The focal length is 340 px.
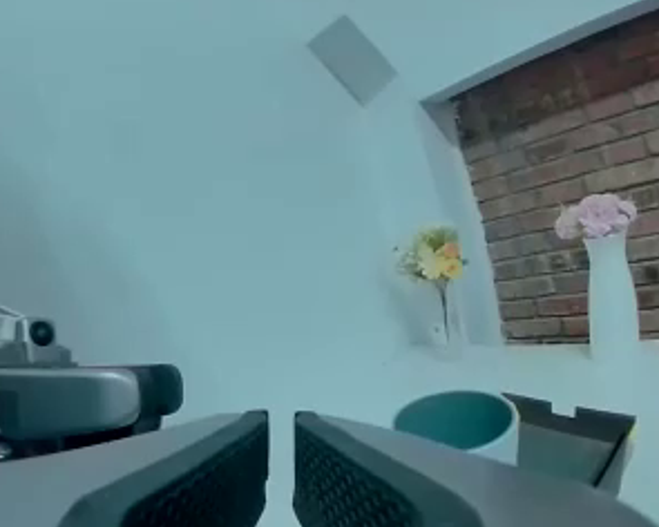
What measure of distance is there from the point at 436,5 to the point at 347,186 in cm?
54.5

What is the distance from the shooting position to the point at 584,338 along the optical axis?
0.794m

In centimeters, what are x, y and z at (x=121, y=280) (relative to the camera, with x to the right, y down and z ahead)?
(-31.5, 3.0, 45.7)

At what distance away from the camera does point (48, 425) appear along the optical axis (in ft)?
0.368

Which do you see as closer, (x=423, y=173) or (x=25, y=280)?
(x=25, y=280)

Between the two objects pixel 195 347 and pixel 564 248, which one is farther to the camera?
pixel 564 248

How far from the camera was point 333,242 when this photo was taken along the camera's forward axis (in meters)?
0.779

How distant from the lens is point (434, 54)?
0.772 metres

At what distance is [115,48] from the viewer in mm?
460

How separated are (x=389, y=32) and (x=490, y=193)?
0.527 meters

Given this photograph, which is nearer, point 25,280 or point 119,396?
point 119,396

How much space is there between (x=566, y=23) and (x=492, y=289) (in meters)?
0.702

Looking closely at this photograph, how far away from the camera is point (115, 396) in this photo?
0.382 feet

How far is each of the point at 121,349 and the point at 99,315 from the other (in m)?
0.061

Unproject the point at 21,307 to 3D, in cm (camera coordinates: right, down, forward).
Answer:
(-41.8, 6.9, 35.2)

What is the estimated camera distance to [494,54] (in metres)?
0.684

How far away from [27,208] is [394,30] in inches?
37.07

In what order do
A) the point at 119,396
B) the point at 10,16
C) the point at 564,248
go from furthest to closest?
the point at 564,248
the point at 10,16
the point at 119,396

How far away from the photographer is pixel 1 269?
0.335 m

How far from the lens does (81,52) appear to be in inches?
16.43

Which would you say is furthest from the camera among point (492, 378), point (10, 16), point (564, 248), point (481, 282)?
point (481, 282)

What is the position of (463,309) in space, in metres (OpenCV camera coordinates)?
(0.340, 0.118, 0.842)

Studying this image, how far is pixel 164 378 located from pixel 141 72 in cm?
59.4
